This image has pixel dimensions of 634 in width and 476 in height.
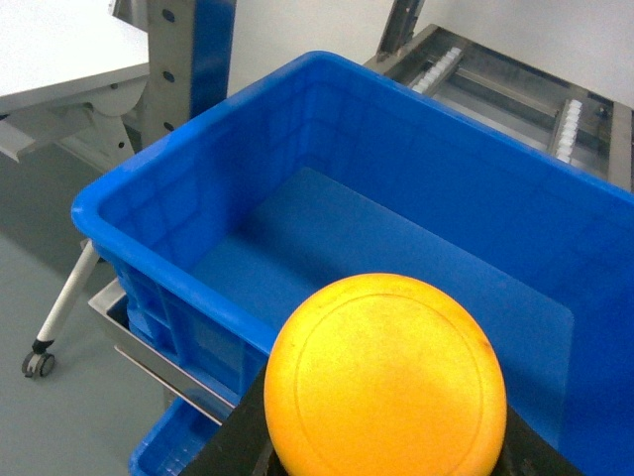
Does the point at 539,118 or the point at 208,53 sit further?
the point at 539,118

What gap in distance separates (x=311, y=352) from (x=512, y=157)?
0.37 metres

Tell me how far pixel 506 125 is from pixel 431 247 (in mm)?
629

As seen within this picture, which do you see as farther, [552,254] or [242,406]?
[552,254]

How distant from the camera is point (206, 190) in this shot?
1.141ft

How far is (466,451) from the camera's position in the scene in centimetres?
6.1

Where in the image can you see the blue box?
(168, 258)

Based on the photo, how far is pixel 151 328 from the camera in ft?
1.01

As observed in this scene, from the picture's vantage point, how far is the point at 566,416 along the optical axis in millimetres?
386

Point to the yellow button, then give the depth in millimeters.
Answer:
(384, 371), 65 millimeters

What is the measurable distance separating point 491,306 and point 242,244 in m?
0.29

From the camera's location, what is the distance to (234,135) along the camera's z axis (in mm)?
344

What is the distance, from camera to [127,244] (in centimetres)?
23.1

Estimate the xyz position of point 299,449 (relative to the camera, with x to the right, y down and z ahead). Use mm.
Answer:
(-4, 31, 61)

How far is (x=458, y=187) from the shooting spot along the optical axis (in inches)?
16.58

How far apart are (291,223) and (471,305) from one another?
22.4 cm

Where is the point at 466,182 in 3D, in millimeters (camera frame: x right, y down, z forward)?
(149, -69, 412)

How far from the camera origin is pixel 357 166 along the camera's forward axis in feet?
1.54

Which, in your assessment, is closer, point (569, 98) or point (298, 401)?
point (298, 401)
